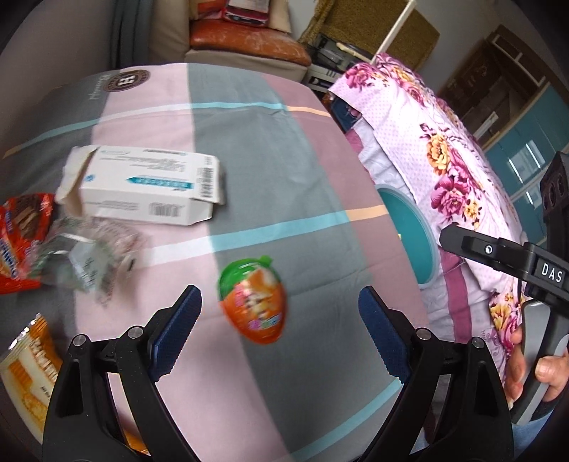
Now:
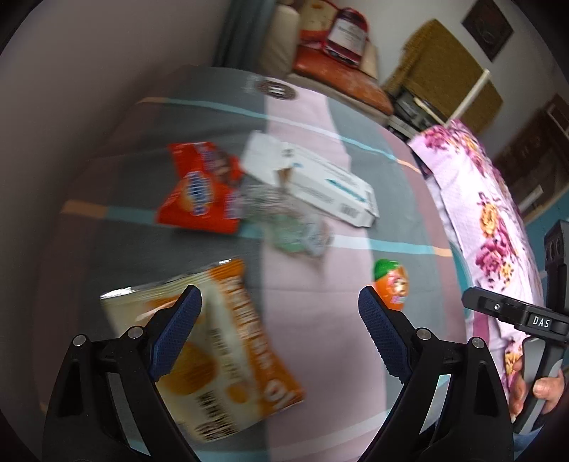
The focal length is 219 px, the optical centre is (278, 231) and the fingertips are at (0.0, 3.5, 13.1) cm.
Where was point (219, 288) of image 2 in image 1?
[30, 351]
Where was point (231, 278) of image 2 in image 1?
[34, 341]
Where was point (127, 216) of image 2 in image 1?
out of view
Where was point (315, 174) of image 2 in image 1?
[112, 179]
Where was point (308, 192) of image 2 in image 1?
[107, 206]
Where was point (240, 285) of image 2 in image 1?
[39, 347]
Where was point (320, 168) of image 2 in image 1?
[126, 166]
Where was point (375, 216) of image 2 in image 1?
[211, 202]
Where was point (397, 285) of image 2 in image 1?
[251, 305]
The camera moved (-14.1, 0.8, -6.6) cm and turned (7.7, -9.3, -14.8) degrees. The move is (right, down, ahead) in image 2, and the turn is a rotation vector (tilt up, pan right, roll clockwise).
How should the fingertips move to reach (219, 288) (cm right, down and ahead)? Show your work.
Same point in image 1: (30, 351)
Lens distortion: too large to triangulate
Depth by eye ≈ 14.0 cm
Right of the camera ≈ -4.0 cm
Down from the camera ≈ 3.8 cm
Offset = (right, down, depth) - fingertips = (-4.0, 3.8, 14.0) - (0.0, 3.5, 13.1) = (-4.0, 0.3, 0.9) cm
Between the fingers? maybe
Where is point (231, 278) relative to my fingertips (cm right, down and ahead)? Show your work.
Same point in image 1: (34, 341)
Lens distortion: too large to triangulate
Depth by eye ≈ 14.6 cm
Right of the camera = (x - centre x) · depth / focal length = (231 - 278) · 14.6 / 219 = -3.1 cm
Down from the camera = (y - centre y) · depth / focal length = (278 - 231) · 14.6 / 219 = 3.1 cm
Offset = (right, down, depth) - fingertips = (-3.1, 3.1, 14.6) - (0.0, 3.5, 13.1) = (-3.1, -0.4, 1.5) cm
Between the fingers? no
